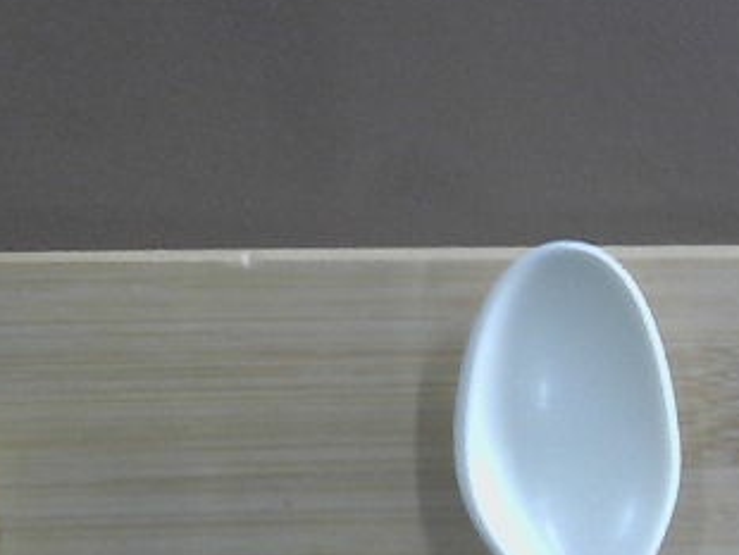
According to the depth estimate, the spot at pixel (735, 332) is 17 cm from the camera.
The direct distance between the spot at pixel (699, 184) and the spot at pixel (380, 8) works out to 6 cm.
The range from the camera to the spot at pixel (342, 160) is 19 cm.
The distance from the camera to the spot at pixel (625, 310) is 16 cm.
